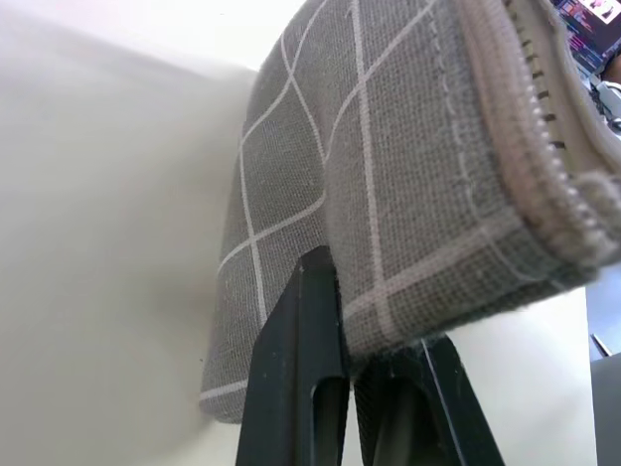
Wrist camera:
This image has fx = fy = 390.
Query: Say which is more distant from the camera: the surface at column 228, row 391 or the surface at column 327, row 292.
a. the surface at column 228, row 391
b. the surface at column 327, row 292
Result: a
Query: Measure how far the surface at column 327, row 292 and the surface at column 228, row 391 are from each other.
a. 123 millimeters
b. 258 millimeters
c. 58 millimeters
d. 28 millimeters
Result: c
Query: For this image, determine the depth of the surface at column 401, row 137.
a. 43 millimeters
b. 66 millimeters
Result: b
